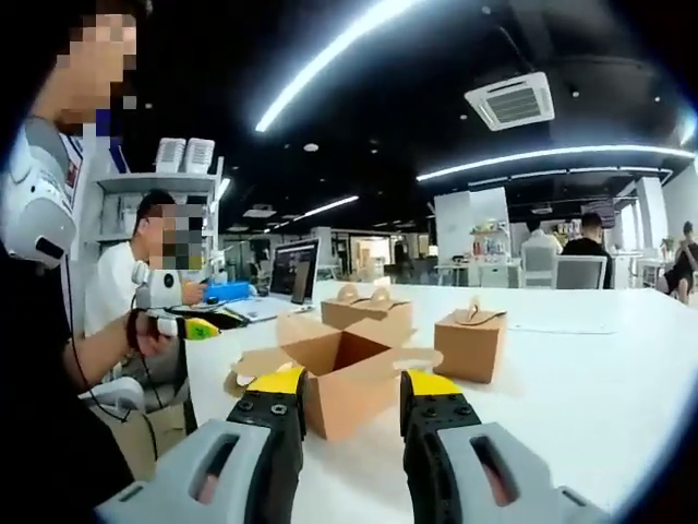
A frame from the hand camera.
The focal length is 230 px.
Is the spot at column 412, row 159 nearer to the point the photo was taken from than the spot at column 541, row 288? Answer yes or no.
=> No
Tell me the distance from the viewpoint to the spot at column 238, row 151. Answer in centimeters.
=> Roughly 300 cm
I want to know how far the spot at column 267, row 252 is from the camera. Answer in centimeters.
=> Roughly 569 cm
what is distance of the spot at column 480, row 367 to the camera
Answer in centimeters.
=> Roughly 26 cm
Need depth of the spot at column 279, row 359 from the camera. Answer in centimeters.
=> Roughly 22 cm
how far between the spot at column 267, row 252 and the spot at column 279, row 359
Answer in centimeters.
=> Roughly 590 cm
What's the camera depth reading for the spot at column 243, row 182, in centimeters?
=> Roughly 415 cm
How distant is the spot at column 238, row 151 from the spot at column 480, row 367, in centimeters?
=> Roughly 391 cm
